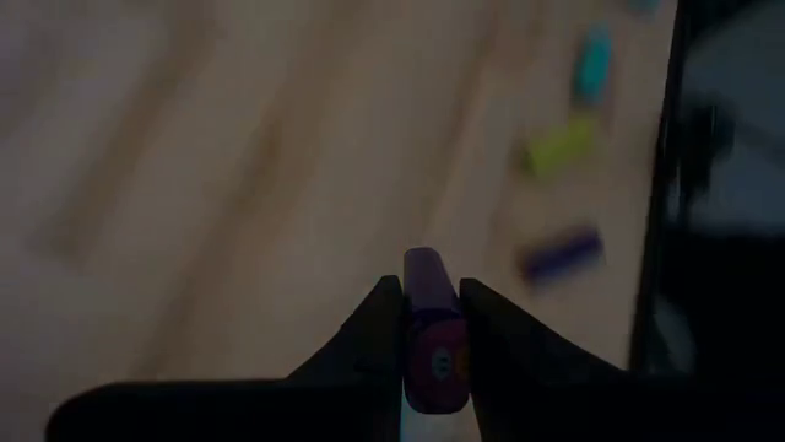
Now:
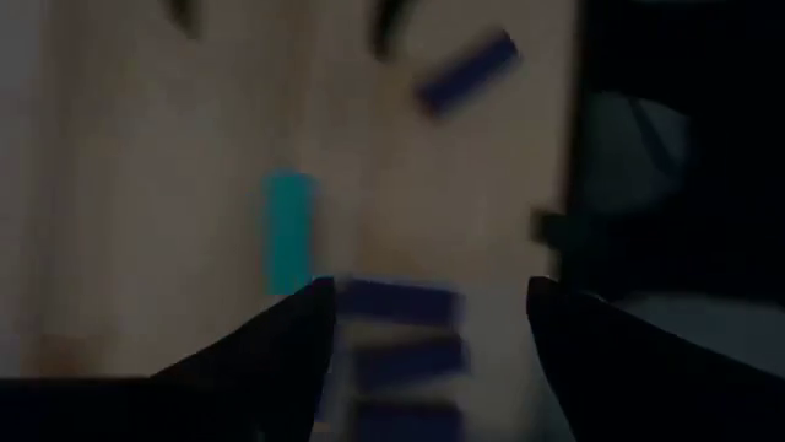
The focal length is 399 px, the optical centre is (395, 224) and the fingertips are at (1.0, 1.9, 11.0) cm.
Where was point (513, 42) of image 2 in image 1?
[601, 240]
